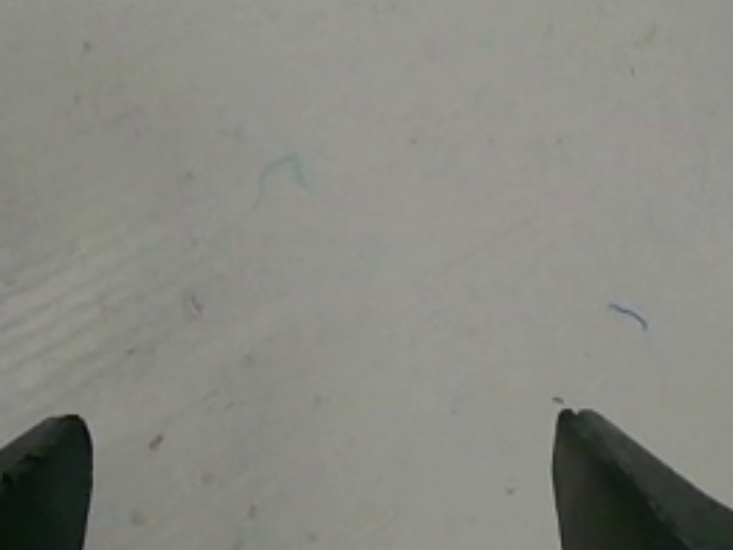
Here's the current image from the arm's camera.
<question>Compare point (249,520) with point (587,438): which one is closer to the camera?</question>
<answer>That's point (587,438).</answer>
<question>Along the viewing direction, how far away is point (201,77), in mm? A rough figure will do.</question>
<answer>About 228 mm from the camera.</answer>
<question>Please identify which of point (382,421) and point (66,210) is nearest the camera.</question>
<answer>Point (66,210) is closer to the camera.</answer>
<question>What's the depth of point (291,396) in this frame, in mm? A rough figure will do.</question>
<answer>251 mm or so.</answer>
<question>Along the viewing direction, how far away is point (331,266), in mm? A rough figure will do.</question>
<answer>257 mm or so.</answer>
<question>distance point (382,421) and point (331,266)
Report lengths in mm. A rough figure will do.</question>
<answer>Looks like 43 mm.</answer>
